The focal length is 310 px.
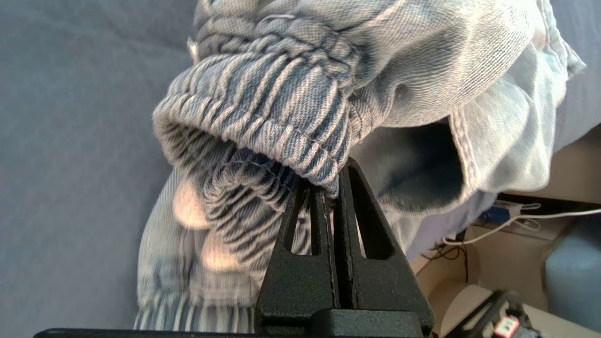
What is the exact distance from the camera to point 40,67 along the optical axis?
136mm

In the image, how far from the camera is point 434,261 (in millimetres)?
1209

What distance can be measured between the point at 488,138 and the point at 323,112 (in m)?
0.107

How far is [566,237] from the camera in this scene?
3.520 ft

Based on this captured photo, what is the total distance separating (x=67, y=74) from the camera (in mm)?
142

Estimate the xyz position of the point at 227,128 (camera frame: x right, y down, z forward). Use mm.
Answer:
(-23, -14, 98)

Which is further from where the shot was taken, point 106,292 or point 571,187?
point 571,187

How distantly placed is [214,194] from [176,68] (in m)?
0.088

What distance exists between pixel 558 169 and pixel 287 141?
1323mm

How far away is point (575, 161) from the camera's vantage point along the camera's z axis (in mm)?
1003

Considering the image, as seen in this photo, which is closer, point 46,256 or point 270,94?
point 270,94

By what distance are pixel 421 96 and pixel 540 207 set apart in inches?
53.76

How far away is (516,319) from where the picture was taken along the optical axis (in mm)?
450

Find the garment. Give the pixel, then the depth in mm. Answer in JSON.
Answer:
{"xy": [282, 108], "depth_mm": 100}

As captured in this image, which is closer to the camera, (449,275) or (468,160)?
(468,160)

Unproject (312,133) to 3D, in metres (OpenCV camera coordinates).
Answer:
(0.004, -0.013, 0.101)

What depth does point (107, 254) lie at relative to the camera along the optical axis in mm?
154

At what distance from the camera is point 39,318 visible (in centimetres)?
14.2
